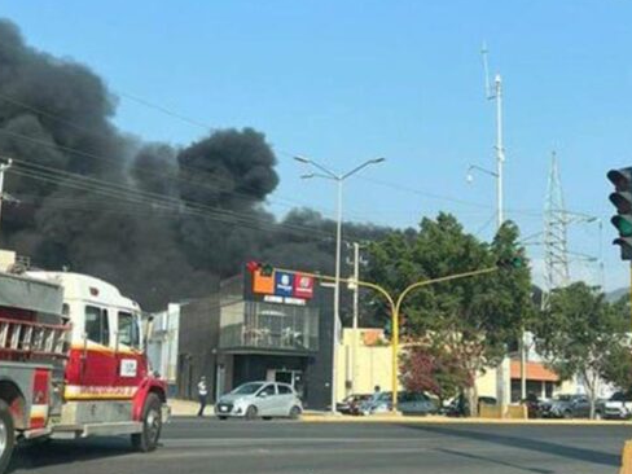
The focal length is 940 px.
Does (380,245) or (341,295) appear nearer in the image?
(380,245)

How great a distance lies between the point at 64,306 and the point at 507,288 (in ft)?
115

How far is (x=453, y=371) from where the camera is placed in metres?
44.5

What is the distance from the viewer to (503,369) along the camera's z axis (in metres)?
50.0

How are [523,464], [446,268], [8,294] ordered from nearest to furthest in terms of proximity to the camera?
[8,294] → [523,464] → [446,268]

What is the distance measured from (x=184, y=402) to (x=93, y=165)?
2555 cm

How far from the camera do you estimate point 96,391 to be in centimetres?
1366

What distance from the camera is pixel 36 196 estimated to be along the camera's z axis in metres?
71.2

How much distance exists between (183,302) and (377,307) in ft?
90.4

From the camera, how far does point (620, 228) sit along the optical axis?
12.9 metres

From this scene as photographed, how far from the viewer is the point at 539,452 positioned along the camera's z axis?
779 inches

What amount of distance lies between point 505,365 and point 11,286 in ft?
146

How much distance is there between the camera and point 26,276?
469 inches

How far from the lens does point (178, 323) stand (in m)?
65.7

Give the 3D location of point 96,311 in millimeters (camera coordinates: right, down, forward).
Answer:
(-3273, 1112, 13814)

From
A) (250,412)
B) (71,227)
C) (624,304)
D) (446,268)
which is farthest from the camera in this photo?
(71,227)

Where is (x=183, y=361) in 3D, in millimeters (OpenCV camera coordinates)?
(-9230, 8696, 64753)

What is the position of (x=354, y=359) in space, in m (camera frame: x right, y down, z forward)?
(2.41, 7.77, 59.72)

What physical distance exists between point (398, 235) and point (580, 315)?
439 inches

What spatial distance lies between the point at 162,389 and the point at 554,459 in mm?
7820

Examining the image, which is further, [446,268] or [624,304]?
[624,304]

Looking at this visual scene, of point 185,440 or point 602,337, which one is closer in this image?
point 185,440

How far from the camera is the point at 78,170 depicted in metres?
74.7
